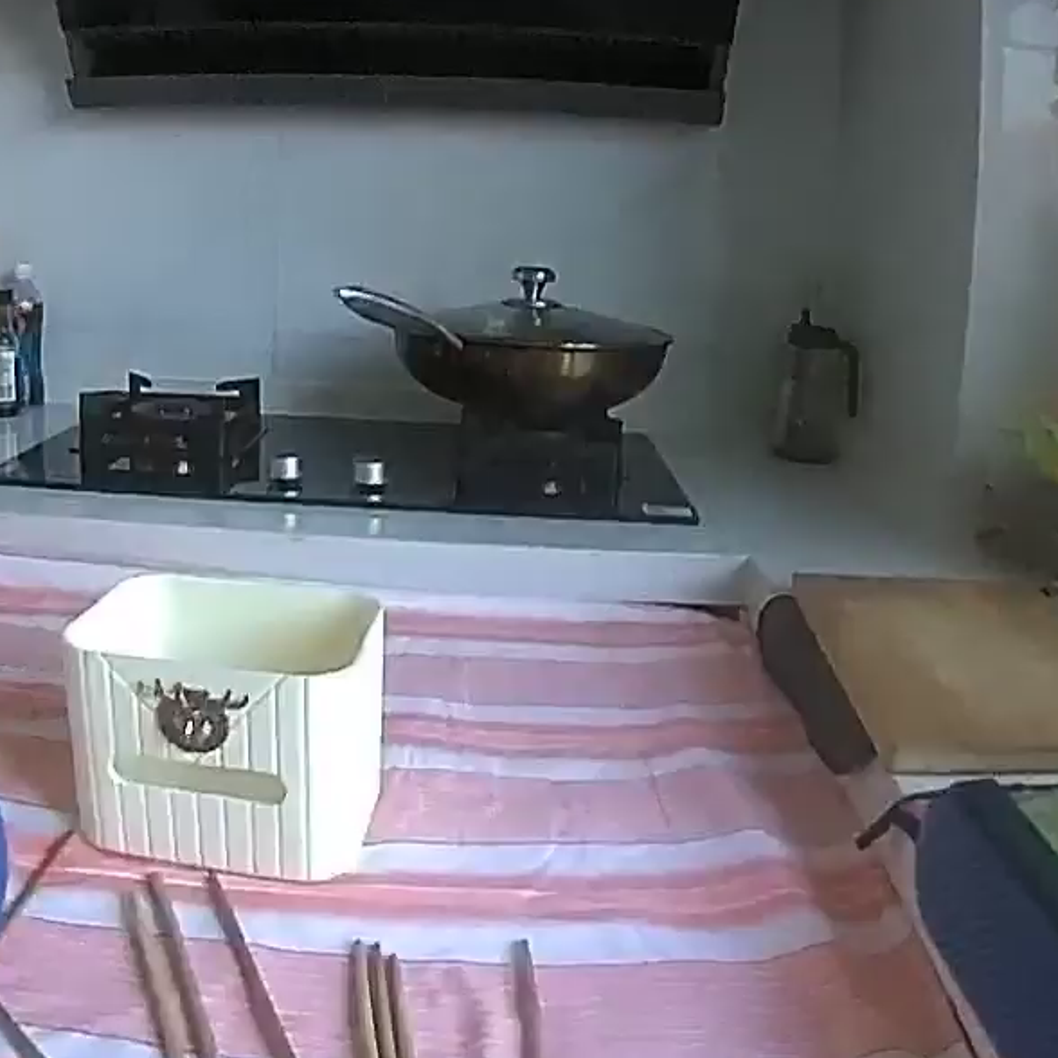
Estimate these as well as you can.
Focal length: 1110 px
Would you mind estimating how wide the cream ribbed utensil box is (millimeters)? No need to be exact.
167
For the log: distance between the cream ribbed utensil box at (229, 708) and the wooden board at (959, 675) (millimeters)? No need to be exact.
463
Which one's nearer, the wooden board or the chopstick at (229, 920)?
chopstick
